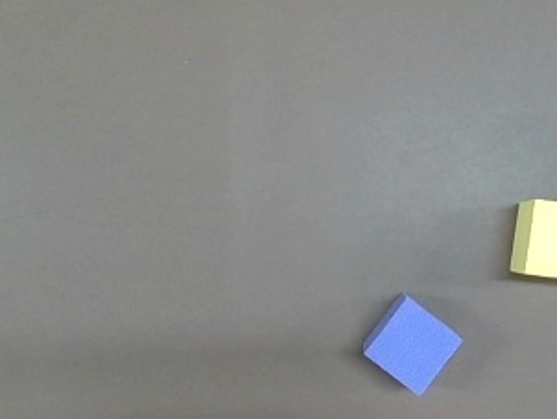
Does a 1 inch opening suffice to grasp the purple block @ (412,342) across its width? Answer: no
